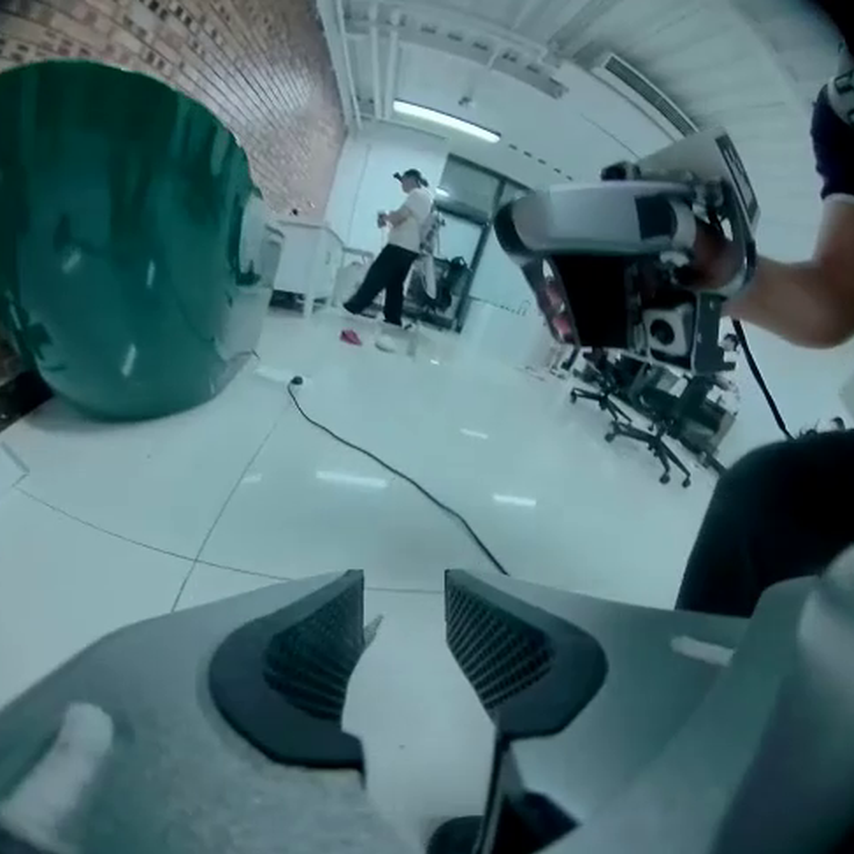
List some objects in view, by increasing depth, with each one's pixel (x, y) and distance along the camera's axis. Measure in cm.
white cabinet: [311, 253], 176.9 cm
black office chair: [607, 382], 196.7 cm
black office chair: [452, 276], 351.2 cm

